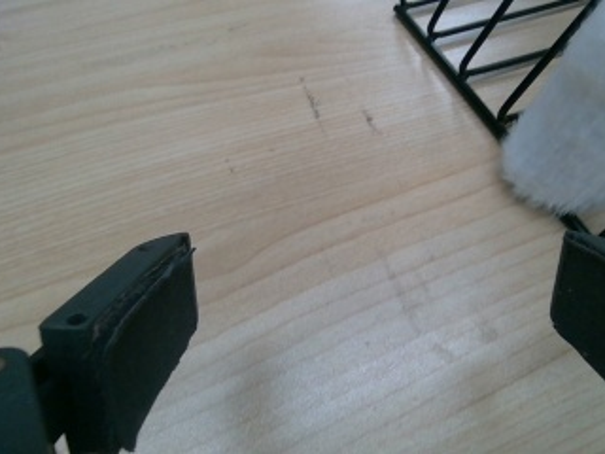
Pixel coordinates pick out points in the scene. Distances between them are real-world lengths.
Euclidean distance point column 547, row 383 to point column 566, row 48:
10 cm
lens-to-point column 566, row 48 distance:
12 cm
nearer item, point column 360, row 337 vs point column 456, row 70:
point column 360, row 337
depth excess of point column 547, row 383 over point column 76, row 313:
5 cm
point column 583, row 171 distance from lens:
13 cm
